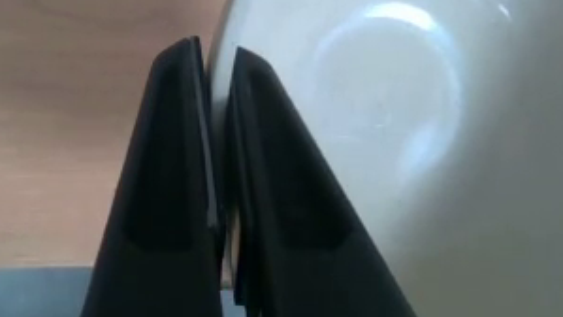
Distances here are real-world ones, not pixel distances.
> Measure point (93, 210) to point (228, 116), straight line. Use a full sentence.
The estimated distance from point (228, 116) to point (93, 210) is 5.6 in.
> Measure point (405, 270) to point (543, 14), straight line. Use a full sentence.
The estimated distance from point (543, 14) to point (405, 270) is 3.2 in.
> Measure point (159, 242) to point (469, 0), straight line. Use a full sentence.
The estimated distance from point (469, 0) to point (159, 242) is 5.3 in.
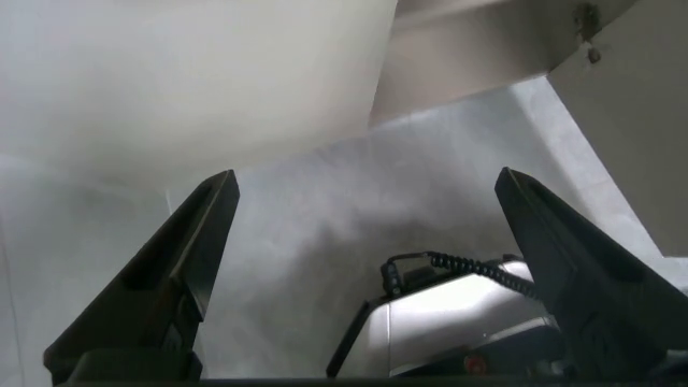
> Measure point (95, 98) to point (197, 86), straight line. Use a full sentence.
The estimated distance from point (197, 86) to point (95, 98) is 3.4 in.
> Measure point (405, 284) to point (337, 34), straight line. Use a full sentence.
The estimated distance from point (337, 34) to point (405, 284) is 14.1 in.
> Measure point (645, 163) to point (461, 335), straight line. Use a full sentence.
The estimated distance from point (461, 335) to point (645, 163) is 17.0 in.
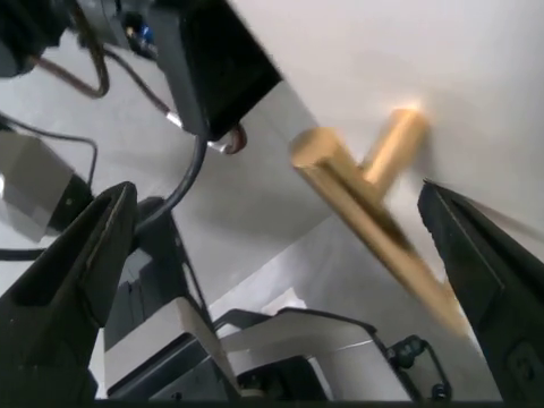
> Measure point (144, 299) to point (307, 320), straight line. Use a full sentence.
The estimated distance from point (307, 320) to point (144, 299) is 10.9 in.
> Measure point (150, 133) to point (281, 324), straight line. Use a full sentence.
The estimated distance from point (281, 324) to point (150, 133) is 15.8 in.
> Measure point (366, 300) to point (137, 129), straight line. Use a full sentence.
The estimated distance from point (137, 129) to point (366, 300) is 22.7 in.
